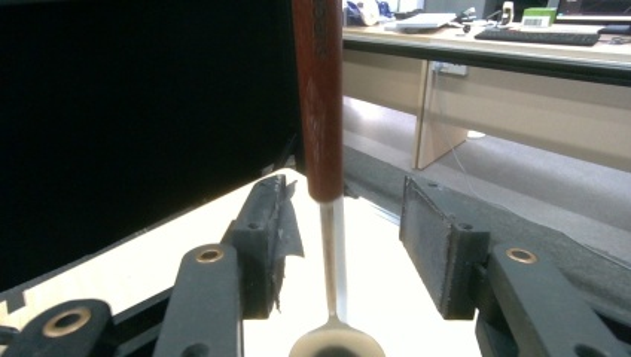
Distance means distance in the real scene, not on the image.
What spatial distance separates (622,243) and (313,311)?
164.3 cm

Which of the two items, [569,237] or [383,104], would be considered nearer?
[569,237]

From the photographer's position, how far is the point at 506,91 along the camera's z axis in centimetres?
144.9

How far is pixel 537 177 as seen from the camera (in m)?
1.844

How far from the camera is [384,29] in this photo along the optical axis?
1.846m

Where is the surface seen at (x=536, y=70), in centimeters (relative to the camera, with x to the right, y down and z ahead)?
(63.5, -30.9, 91.9)

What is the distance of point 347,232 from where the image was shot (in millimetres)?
574

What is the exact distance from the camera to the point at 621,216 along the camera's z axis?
153.4 centimetres

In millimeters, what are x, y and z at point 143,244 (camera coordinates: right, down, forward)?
(-316, 123, 595)

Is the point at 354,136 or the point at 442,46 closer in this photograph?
the point at 442,46

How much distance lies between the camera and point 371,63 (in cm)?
189.6

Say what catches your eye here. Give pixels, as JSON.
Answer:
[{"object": "ladle", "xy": [319, 104]}]

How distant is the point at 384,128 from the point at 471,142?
618 millimetres

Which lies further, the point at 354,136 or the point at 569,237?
the point at 354,136

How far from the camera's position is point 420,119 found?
1.808 meters

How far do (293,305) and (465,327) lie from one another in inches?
8.95

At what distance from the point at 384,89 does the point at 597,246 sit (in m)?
1.262

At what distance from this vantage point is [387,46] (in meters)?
1.216
